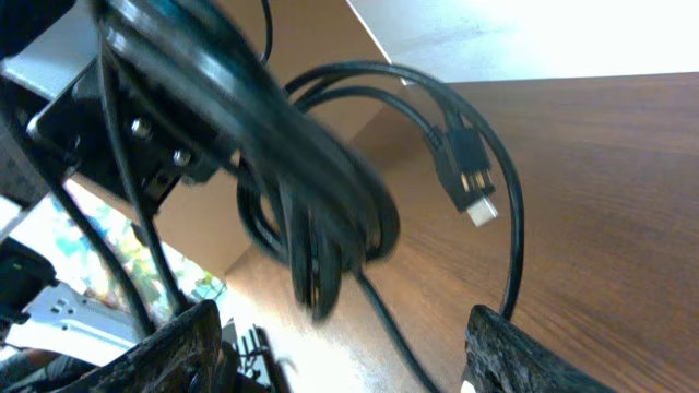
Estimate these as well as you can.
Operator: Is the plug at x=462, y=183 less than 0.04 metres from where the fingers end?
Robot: no
